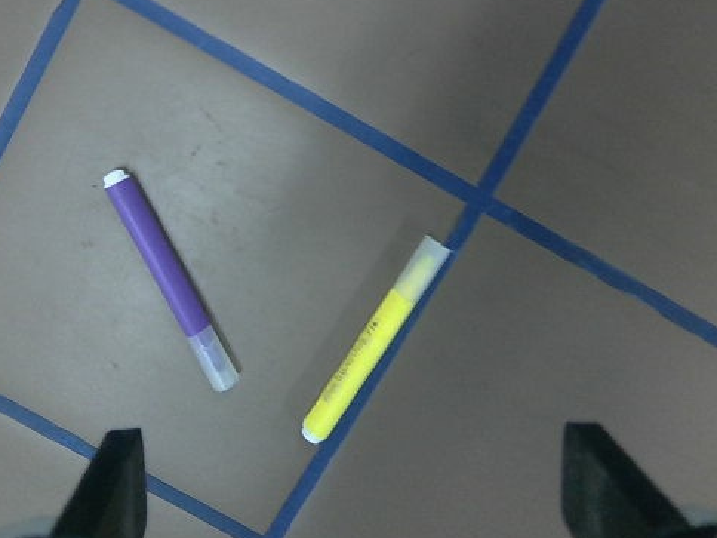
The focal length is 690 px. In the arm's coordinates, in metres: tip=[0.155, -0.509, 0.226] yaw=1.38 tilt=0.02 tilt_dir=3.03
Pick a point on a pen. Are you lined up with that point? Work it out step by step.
Pen: at (122, 187)
Spot straight below the gripper: (322, 260)
Offset right in the picture: about -0.106 m
Offset up in the picture: about 0.044 m
Picture right, in the arm's axes = (cos(yaw), sin(yaw)) = (cos(1.38), sin(1.38)) = (0.190, 0.982)
Picture up, in the arm's axes = (-sin(yaw), cos(yaw)) = (-0.982, 0.190)
Move = offset right * picture right + offset up * picture up = -0.106 * (0.190, 0.982) + 0.044 * (-0.982, 0.190) = (-0.063, -0.096) m
Target = tip + move = (0.155, -0.509) + (-0.063, -0.096) = (0.092, -0.605) m
Distance to move = sqrt((-0.063)^2 + (-0.096)^2) = 0.115 m
Lined up (within 0.02 m)? 0.115 >= 0.02, so no
